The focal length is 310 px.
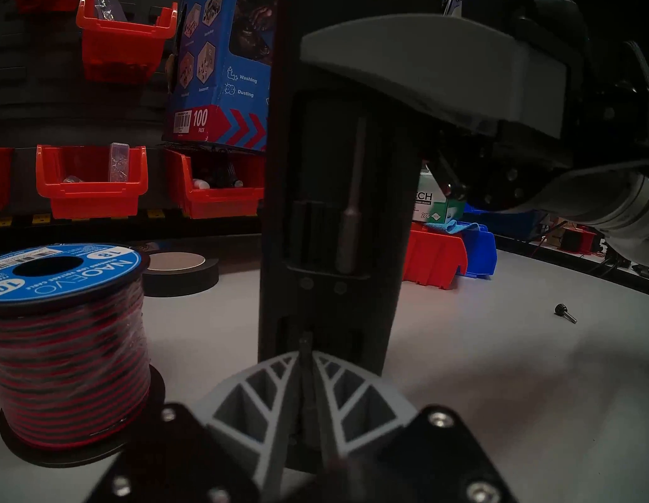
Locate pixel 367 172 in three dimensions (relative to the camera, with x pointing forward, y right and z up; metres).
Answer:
(0.098, 0.014, 0.025)

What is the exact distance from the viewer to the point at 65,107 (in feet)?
1.160

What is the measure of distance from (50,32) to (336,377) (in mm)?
551

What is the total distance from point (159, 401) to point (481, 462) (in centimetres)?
17.0

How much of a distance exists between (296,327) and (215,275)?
0.886 feet

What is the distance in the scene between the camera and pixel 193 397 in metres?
0.170

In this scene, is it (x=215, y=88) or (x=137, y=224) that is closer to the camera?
(x=215, y=88)

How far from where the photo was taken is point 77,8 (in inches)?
12.44

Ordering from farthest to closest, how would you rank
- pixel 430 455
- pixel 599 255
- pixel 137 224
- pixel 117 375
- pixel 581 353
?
pixel 599 255
pixel 137 224
pixel 581 353
pixel 117 375
pixel 430 455

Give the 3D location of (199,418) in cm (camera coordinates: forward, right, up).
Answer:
(7.2, -3.2, -4.3)

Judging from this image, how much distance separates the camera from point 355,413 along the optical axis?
82 mm

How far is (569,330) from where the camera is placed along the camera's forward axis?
32.2cm

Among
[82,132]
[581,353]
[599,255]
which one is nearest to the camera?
[581,353]

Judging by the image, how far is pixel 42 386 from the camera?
101 millimetres

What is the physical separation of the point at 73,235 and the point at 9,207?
128 millimetres

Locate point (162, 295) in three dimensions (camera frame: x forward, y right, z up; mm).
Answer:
(304, -170, -46)

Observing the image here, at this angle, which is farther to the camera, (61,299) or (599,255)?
(599,255)

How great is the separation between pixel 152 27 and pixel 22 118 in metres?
0.238

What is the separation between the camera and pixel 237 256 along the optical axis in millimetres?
482

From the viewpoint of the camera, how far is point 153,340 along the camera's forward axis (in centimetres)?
22.5

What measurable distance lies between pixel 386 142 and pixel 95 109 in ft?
1.559

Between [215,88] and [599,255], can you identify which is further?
[599,255]

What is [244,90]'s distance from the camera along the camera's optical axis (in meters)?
0.304
